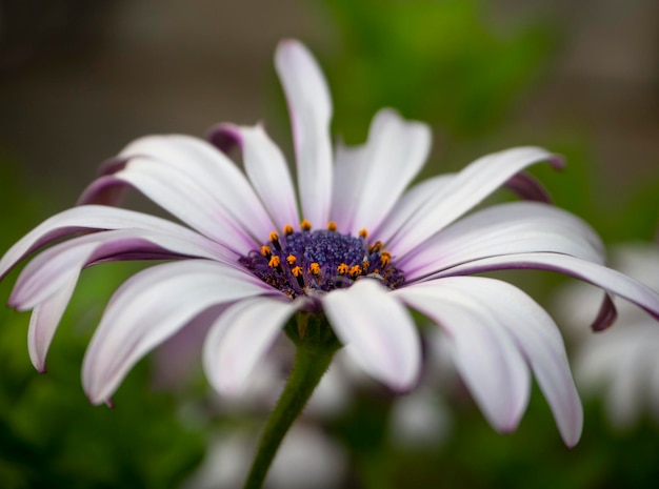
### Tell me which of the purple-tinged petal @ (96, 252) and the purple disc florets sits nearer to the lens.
purple-tinged petal

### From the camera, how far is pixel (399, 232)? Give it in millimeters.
157

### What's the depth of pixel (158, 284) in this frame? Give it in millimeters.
121

